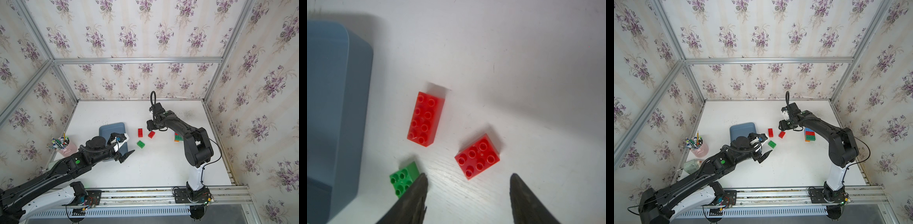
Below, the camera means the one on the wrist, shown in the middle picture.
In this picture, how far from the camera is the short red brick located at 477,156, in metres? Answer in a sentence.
Seen from the camera, the short red brick located at 477,156 lies at a depth of 0.161 m.
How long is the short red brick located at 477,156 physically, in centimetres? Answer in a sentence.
Based on the photo, the length of the short red brick located at 477,156 is estimated at 5.0 cm.
